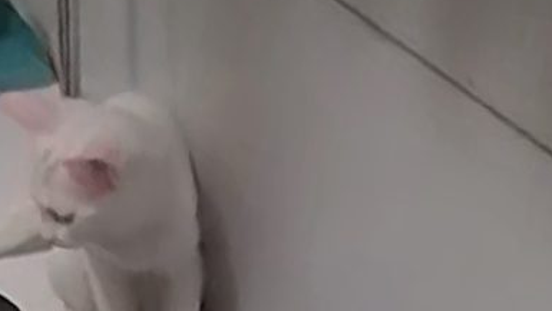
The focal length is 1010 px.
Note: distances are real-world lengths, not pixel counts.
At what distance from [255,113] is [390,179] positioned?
128 mm

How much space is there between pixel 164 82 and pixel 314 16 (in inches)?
9.93

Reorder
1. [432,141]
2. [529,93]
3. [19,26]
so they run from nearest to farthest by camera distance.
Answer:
[529,93], [432,141], [19,26]

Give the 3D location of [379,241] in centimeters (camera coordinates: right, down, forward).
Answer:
(6.3, 5.2, 61.8)

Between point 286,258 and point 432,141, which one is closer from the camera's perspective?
point 432,141

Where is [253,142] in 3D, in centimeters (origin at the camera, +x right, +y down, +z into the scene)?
(-1.5, -0.9, 67.6)

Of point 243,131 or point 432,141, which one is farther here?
point 243,131

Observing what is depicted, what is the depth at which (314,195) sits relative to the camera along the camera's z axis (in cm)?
64.9

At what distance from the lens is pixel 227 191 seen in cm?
73.2

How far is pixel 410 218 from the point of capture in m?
0.574

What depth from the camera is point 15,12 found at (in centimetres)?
118.6

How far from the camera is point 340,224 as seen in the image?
63.9 cm

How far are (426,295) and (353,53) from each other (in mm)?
189

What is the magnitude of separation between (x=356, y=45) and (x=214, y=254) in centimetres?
31.8

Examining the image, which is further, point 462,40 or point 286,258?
point 286,258

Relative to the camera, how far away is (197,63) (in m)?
0.693

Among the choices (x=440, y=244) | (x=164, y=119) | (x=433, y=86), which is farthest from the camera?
(x=164, y=119)

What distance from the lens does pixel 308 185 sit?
2.120 feet

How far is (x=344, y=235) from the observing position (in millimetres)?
643

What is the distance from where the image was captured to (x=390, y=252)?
619mm

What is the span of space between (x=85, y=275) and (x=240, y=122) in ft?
0.608

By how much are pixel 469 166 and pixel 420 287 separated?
0.159 meters

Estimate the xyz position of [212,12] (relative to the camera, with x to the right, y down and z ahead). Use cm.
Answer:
(-4.1, -9.3, 64.9)
